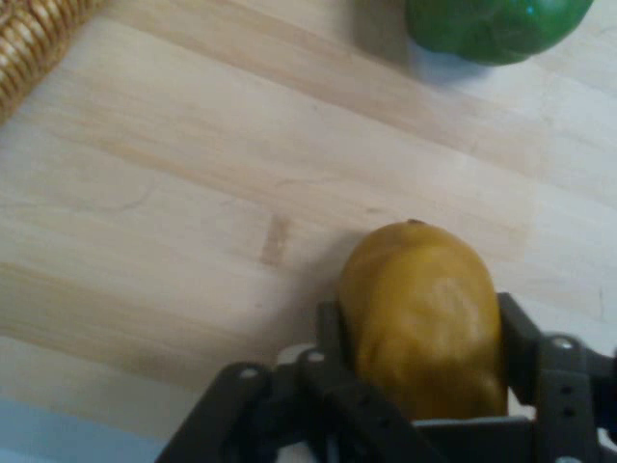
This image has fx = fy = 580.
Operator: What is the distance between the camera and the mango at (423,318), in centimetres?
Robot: 16.1
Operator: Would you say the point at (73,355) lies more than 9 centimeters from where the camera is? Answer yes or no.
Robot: Yes.
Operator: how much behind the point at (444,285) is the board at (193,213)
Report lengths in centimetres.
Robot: 5.0
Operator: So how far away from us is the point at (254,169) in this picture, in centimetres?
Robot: 22.1
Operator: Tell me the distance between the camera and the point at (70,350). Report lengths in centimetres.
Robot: 20.4
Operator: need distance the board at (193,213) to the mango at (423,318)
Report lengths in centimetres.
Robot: 9.7
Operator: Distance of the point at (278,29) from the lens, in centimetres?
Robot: 22.7
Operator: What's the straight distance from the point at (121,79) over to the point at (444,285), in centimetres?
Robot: 13.7
